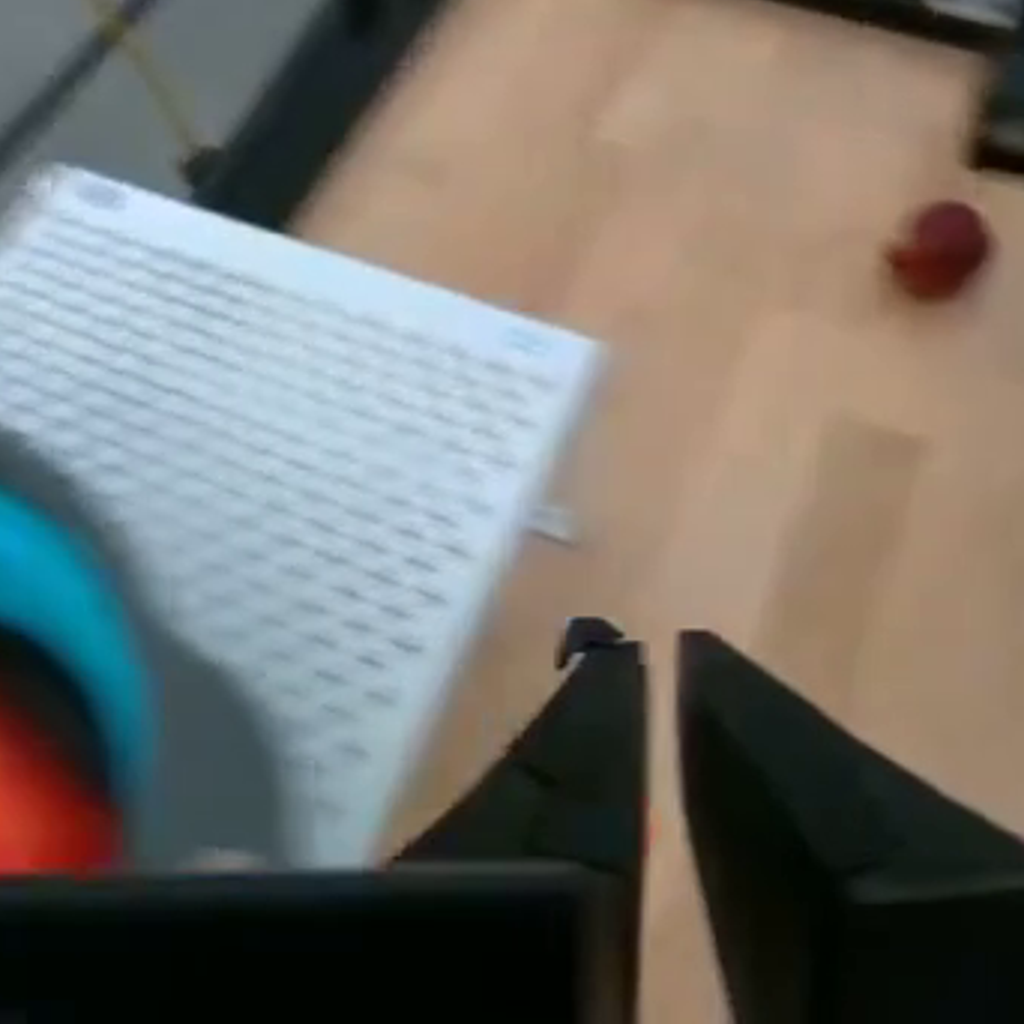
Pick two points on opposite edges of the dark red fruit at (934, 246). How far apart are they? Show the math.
True size ~ 3.9 cm
Edges: (908, 225), (971, 275)
Size in the image = sqrt((971 - 908)**2 + (275 - 225)**2) = 80 px
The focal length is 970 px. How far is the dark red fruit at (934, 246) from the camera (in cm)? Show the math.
Distance from the camera = focal length * true size / size in the image = 970 * 3.9 / 80 = 47.3 cm
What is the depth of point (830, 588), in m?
0.425
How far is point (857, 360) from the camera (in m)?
0.480
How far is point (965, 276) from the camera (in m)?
0.478
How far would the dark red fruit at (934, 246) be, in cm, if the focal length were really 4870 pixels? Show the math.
Distance from the camera = focal length * true size / size in the image = 4870 * 3.9 / 80 = 237.4 cm
